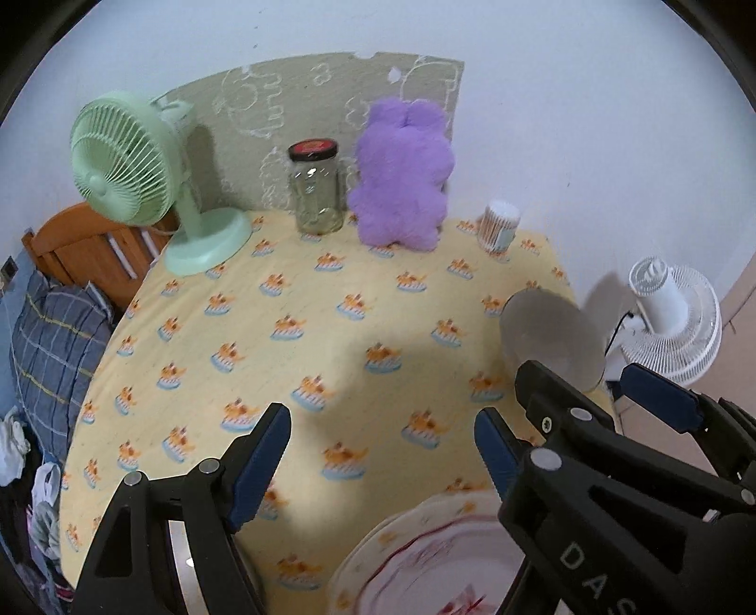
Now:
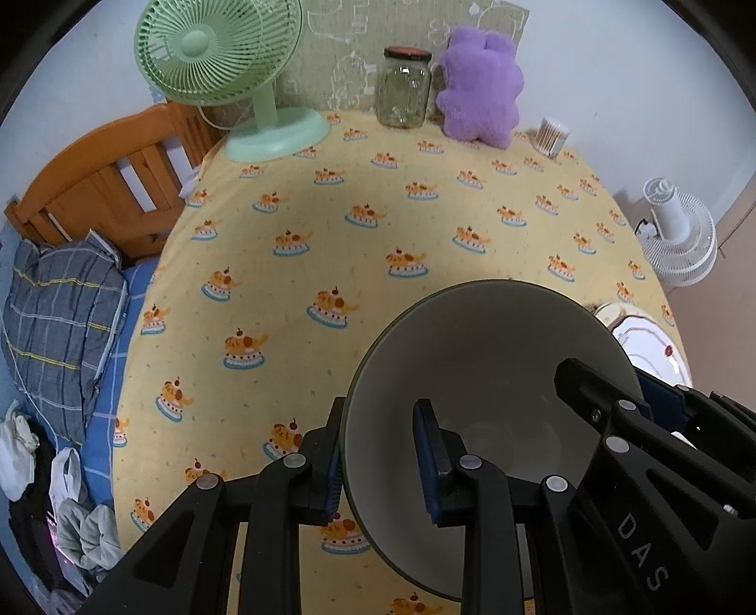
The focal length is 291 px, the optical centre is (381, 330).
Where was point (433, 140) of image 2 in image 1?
[340, 250]
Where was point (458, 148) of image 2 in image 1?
[364, 260]
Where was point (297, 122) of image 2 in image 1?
[220, 232]
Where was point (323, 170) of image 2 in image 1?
[218, 296]
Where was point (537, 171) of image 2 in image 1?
[462, 280]
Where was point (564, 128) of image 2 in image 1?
[513, 214]
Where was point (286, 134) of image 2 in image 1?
[203, 248]
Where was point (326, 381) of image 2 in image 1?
hidden
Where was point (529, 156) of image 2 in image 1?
[461, 258]
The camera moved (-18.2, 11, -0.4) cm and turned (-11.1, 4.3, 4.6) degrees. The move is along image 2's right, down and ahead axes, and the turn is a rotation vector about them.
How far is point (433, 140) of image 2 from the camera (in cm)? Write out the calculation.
Same point in image 1: (340, 250)
Lens distortion: too large to triangulate
Depth by eye ~ 37.7 cm
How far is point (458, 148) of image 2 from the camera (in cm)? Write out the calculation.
Same point in image 1: (364, 260)
Lens distortion: too large to triangulate
Depth by eye ~ 37.3 cm
